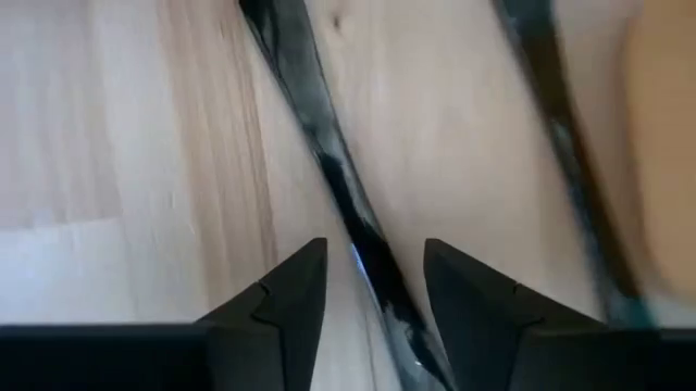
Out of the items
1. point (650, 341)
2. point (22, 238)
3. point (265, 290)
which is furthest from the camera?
point (22, 238)

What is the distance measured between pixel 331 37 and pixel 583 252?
116mm

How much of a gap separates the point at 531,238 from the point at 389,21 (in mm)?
89

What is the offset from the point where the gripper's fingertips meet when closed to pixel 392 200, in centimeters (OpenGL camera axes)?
(0.5, 1.6, -0.9)

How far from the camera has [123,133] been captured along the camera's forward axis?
10.9 centimetres

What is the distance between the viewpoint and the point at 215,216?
0.112 meters

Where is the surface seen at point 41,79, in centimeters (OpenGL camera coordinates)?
(-9.3, 3.5, -10.7)

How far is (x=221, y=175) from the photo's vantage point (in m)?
0.112

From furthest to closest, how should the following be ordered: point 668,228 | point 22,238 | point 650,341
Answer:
1. point 668,228
2. point 22,238
3. point 650,341

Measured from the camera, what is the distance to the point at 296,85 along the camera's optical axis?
0.374ft

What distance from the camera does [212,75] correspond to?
4.38 inches

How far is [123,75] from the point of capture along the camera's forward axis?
10.9cm

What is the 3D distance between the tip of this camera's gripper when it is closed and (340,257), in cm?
1.5

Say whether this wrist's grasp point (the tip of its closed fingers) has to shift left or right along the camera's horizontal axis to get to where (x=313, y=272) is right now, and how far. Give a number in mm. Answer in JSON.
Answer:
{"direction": "left", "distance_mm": 18}

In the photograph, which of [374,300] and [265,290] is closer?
[265,290]

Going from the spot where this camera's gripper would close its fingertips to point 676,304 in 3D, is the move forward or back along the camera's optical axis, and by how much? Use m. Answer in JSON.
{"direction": "forward", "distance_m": 0.021}

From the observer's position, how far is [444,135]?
0.392ft

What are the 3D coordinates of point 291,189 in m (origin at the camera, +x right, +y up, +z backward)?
(-0.018, 0.001, -0.115)

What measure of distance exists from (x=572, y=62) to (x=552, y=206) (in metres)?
0.052

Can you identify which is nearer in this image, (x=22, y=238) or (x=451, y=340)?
(x=451, y=340)

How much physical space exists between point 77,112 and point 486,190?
13.4cm

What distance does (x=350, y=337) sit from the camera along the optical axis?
0.386 ft

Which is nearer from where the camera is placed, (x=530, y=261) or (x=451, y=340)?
(x=451, y=340)

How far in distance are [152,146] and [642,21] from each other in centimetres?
17.5

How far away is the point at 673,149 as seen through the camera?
12.9cm

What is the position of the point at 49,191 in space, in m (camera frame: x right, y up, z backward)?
(-0.091, 0.001, -0.107)

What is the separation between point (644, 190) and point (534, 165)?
0.145ft
